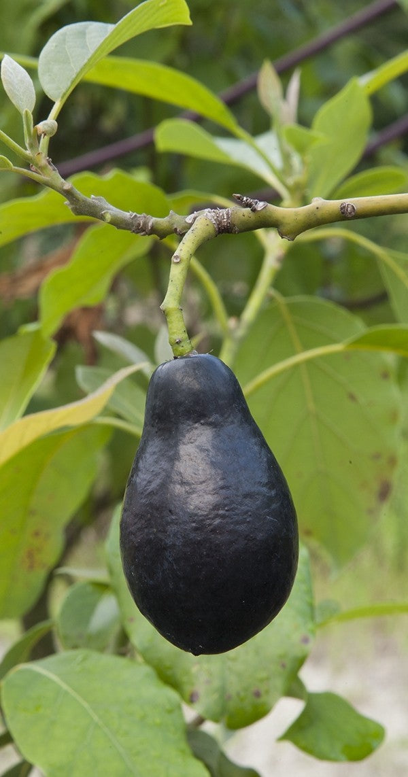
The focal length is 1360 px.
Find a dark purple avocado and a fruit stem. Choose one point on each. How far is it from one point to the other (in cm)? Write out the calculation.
Dark purple avocado: pixel (207, 512), depth ≈ 58.9 cm
Fruit stem: pixel (179, 281), depth ≈ 57.0 cm
Gap across the image ≈ 10.0 cm
Depth gap = 58.9 - 57.0 = 1.9 cm
Distance = √(gap across the image² + depth gap²) = √(10.0² + 1.9²) = 10.2 cm
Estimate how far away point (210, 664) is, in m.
0.798
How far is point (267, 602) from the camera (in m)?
0.601
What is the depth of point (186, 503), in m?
0.593
